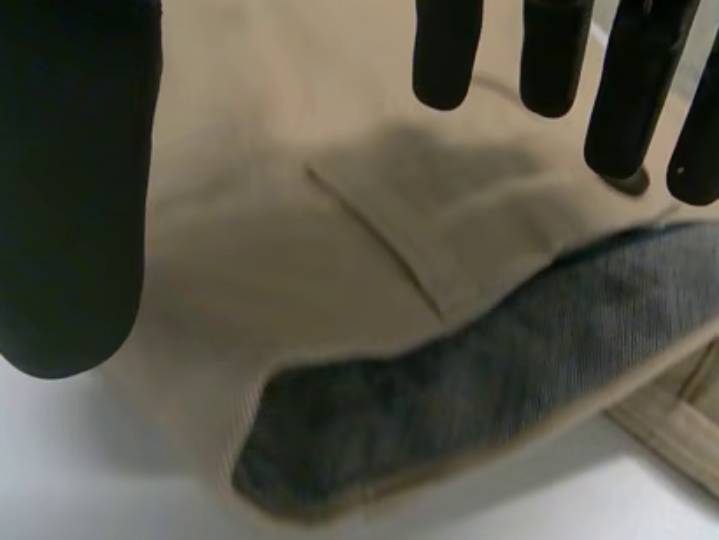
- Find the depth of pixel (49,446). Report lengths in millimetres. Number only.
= 263
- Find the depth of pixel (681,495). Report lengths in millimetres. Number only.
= 312
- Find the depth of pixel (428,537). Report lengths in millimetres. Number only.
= 273
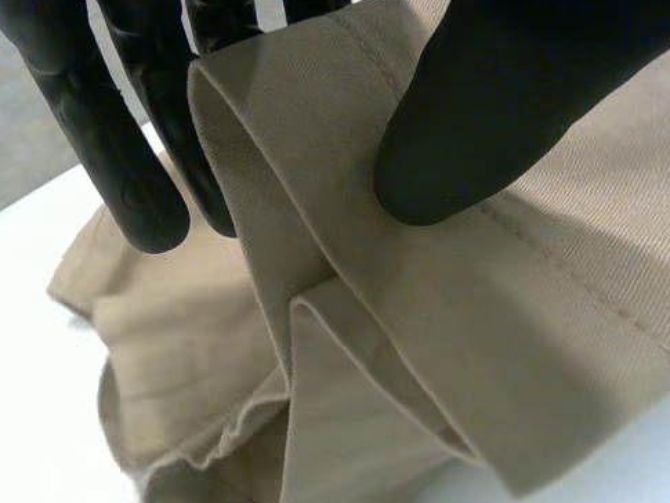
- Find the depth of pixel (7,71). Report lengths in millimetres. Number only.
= 617
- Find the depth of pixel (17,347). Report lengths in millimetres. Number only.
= 424
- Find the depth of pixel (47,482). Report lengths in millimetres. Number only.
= 323
